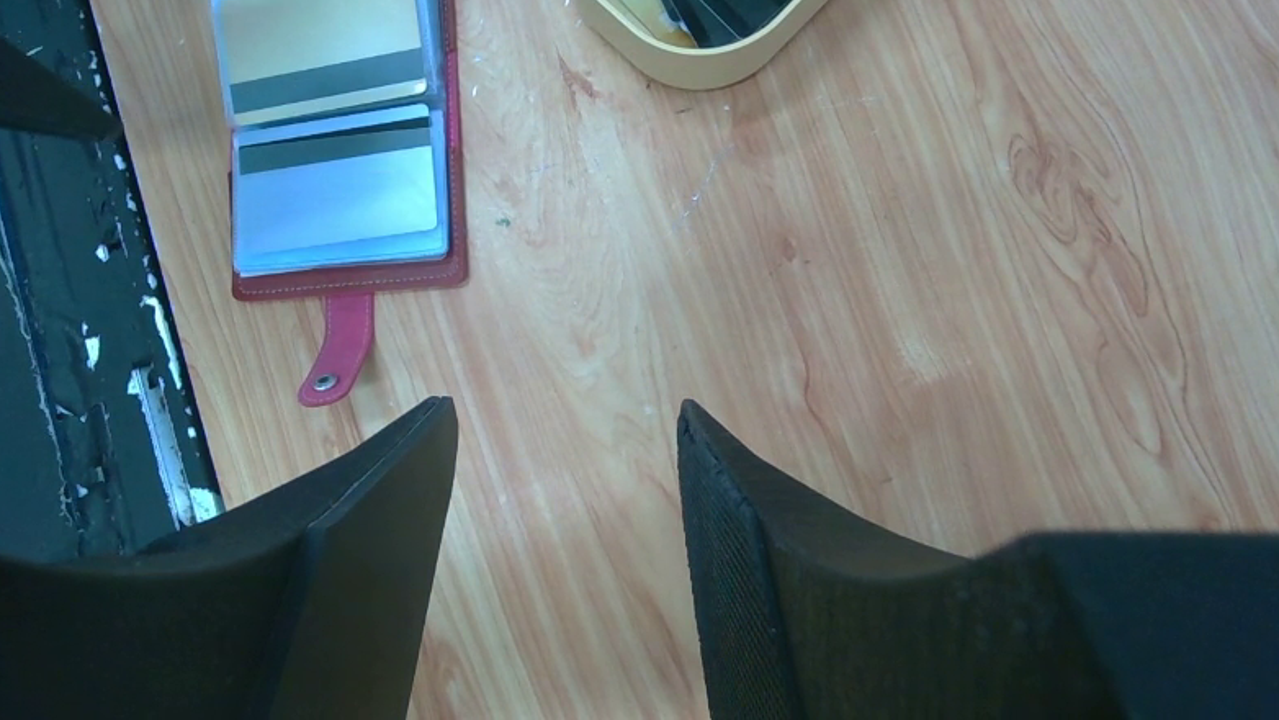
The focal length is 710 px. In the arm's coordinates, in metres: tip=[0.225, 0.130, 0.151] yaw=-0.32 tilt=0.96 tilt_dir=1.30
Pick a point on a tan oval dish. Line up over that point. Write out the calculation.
Tan oval dish: at (697, 69)
Where the gripper would land: (600, 403)
Gap right in the picture ≈ 0.039 m
Gap up in the picture ≈ 0.125 m
Picture right, in the arm's axes = (cos(yaw), sin(yaw)) = (cos(-0.32), sin(-0.32)) = (0.949, -0.315)
Picture up, in the arm's axes = (-sin(yaw), cos(yaw)) = (0.315, 0.949)
Move = gap right × picture right + gap up × picture up = 0.039 × (0.949, -0.315) + 0.125 × (0.315, 0.949) = (0.076, 0.106) m
New position = tip + move = (0.225, 0.130) + (0.076, 0.106) = (0.301, 0.236) m
Distance to move = √(0.076² + 0.106²) = 0.130 m
Lined up already (within 0.02 m)? 0.130 ≥ 0.02, so no
